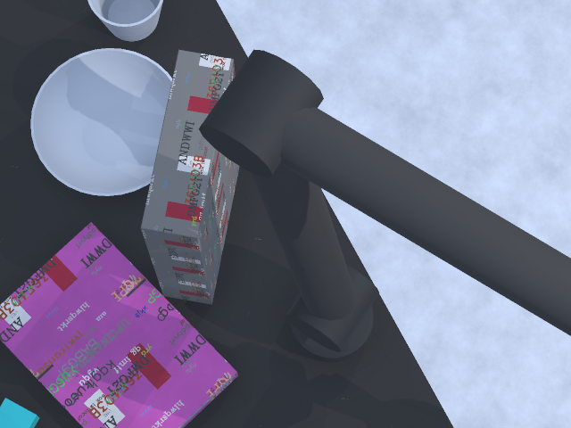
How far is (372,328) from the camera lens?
2.062 metres

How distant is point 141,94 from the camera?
2124mm

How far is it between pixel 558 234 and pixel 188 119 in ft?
4.452

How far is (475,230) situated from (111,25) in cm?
75.4

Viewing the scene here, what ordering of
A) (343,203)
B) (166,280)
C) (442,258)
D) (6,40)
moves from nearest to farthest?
(442,258) < (166,280) < (6,40) < (343,203)

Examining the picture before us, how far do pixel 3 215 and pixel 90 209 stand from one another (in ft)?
0.330

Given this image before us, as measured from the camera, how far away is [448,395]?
2.976 meters

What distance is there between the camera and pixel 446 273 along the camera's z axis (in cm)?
303.0

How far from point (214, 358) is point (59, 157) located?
29.7 cm

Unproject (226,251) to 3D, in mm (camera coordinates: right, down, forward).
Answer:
(-68, 43, 2087)

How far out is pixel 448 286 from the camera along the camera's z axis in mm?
3024

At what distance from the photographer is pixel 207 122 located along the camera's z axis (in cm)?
145.7

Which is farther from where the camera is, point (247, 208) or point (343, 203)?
point (343, 203)

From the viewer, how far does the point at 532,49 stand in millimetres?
3133

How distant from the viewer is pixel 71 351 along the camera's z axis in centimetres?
203.2

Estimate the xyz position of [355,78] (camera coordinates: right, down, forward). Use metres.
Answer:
(0.120, -0.232, 3.122)

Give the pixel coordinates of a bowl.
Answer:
[102,120]

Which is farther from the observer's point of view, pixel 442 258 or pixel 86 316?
pixel 86 316
